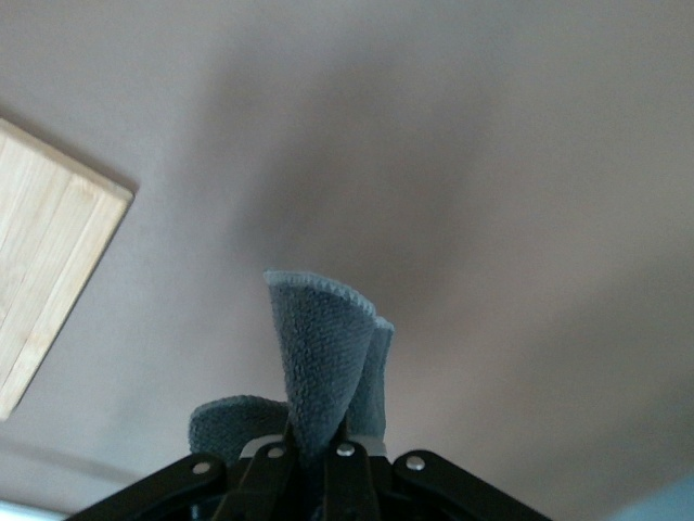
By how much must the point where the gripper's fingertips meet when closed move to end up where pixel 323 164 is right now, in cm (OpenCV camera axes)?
(-1.0, -13.6, 16.6)

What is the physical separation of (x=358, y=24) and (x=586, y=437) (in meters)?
0.578

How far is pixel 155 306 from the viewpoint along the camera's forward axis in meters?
0.398

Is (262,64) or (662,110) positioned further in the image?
(662,110)

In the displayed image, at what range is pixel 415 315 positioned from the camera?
0.422 metres

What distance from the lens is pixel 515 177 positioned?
0.343 m

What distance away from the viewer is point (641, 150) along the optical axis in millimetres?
335

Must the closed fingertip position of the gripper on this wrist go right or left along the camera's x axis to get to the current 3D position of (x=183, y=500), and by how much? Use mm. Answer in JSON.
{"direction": "left", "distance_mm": 29}

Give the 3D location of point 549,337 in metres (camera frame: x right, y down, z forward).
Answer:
(0.213, 0.080, 0.447)

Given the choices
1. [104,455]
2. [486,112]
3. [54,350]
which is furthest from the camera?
[104,455]

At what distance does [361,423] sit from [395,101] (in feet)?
0.772

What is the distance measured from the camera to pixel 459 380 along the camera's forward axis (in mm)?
480

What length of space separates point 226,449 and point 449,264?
0.918 ft

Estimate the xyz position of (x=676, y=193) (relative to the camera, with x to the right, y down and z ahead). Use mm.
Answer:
(282, -59, 358)

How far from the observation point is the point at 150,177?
0.328 metres

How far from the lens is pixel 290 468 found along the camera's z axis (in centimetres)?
11.0

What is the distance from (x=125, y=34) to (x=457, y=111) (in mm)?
234

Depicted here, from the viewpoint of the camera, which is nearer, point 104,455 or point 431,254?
point 431,254

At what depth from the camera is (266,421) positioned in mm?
154

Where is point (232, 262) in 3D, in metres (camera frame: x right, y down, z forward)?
(-0.105, 0.000, 0.376)

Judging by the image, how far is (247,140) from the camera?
316 millimetres

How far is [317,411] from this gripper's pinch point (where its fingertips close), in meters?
0.043

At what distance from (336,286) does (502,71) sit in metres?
0.249

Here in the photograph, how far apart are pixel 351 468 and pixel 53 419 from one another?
52.7 centimetres

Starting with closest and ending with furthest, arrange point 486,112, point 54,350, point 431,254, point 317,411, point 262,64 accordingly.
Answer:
point 317,411, point 262,64, point 486,112, point 431,254, point 54,350

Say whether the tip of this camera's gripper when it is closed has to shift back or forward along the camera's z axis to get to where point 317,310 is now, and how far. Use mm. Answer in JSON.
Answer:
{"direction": "back", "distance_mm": 38}

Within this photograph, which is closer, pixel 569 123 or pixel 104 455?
pixel 569 123
